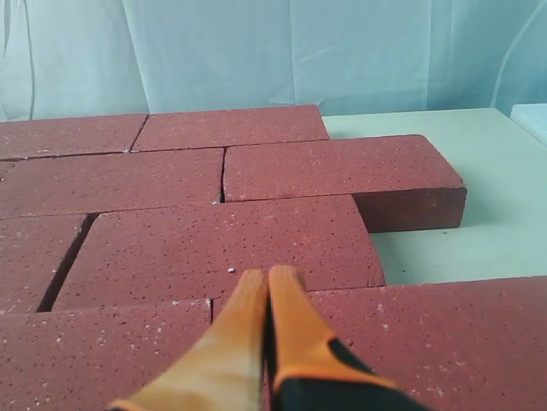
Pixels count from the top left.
As far as I can tell, point <165, 317> is 281 millimeters from the camera.
As far as I can tell, point <227, 23> is 644 millimeters from the camera.
As far as I can tell, point <377, 109> is 714 millimeters from the camera.
As far as I can tell, point <71, 303> is 301 millimeters from the camera.
As far as I can tell, point <73, 97> is 711 millimeters from the camera.
